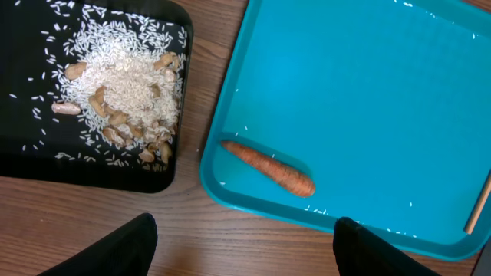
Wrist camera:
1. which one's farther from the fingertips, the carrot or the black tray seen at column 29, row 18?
black tray
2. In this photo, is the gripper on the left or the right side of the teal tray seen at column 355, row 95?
left
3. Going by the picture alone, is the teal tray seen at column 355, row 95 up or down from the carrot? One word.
up
